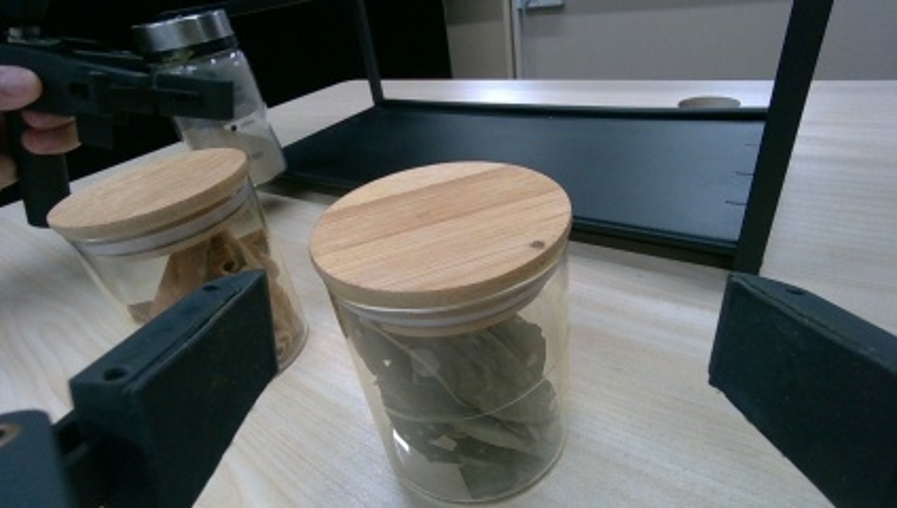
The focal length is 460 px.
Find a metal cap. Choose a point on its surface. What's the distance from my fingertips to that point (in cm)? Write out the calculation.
Where the fingertips would meet: pixel (484, 281), depth ≈ 11.2 cm
Metal cap: pixel (182, 32), depth ≈ 30.1 cm
Forward = object depth − fingertip depth = 30.1 − 11.2 = 18.9 cm
Right of the fingertips ≈ -18.4 cm
Down from the fingertips ≈ -15.3 cm
Straight-line distance = √(forward² + right² + down²) = √(18.9² + (-18.4)² + (-15.3)²) = 30.5 cm
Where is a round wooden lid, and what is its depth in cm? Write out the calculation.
Position in the image: (447, 231)
Edge pixels: (311, 251), (569, 219)
Size in the image = √((569 − 311)² + (251 − 219)²) = 260 px
True size ≈ 7.2 cm
Distance from the camera = focal length × true size / size in the image = 460 × 7.2 / 260 = 12.7 cm
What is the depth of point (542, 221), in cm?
12.7
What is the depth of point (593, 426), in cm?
17.1
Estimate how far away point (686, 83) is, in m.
0.52
